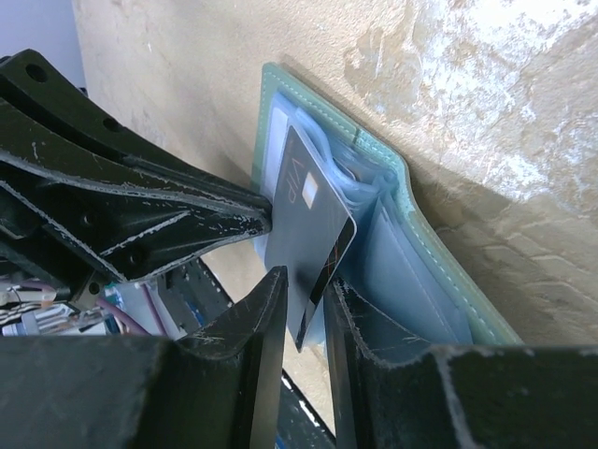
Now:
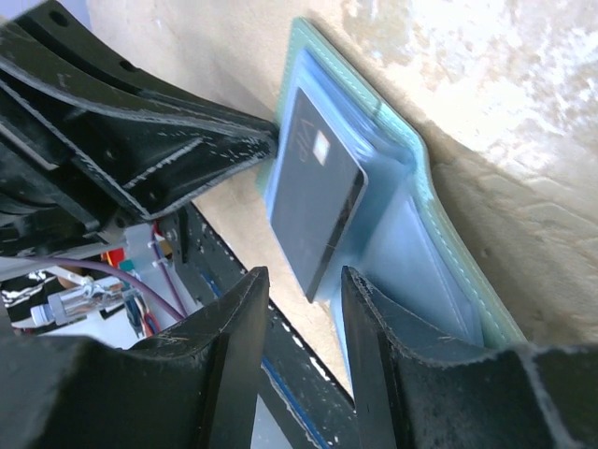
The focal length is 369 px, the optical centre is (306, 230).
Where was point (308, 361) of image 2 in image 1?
[297, 404]
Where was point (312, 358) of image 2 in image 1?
[301, 402]
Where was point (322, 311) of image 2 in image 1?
[313, 356]
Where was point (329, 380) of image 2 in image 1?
[318, 426]
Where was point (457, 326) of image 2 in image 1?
hidden
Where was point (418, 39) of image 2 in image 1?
[425, 100]
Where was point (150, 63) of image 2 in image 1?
[139, 84]
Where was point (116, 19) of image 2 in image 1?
[105, 36]
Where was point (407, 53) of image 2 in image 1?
[414, 112]
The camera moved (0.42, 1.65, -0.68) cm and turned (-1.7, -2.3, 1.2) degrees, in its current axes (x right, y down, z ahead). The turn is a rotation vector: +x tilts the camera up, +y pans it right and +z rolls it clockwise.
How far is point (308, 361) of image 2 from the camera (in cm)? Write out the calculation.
In image 1: (297, 404)
Lens distortion: small
Corrected for the turn = (297, 404) rotated by (1.7, 2.3, -1.2) degrees = (315, 391)
Parallax in y = 391 − 361 = 30 px
Pixels from centre = 391 − 230 = 161 px
Depth = (focal length × move down − pixels from centre × move ahead) / parallax = (369 × 1.65 − 161 × (-0.68)) / 30 = (608.85 − (-109.48)) / 30 = 718.33 / 30 = 23.9 cm
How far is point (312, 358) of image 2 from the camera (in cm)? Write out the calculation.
In image 1: (301, 402)
Lens distortion: small
Corrected for the turn = (301, 402) rotated by (1.7, 2.3, -1.2) degrees = (319, 389)
Parallax in y = 389 − 358 = 31 px
Pixels from centre = 389 − 230 = 159 px
Depth = (focal length × move down − pixels from centre × move ahead) / parallax = (369 × 1.65 − 159 × (-0.68)) / 31 = (608.85 − (-108.12)) / 31 = 716.97 / 31 = 23.1 cm
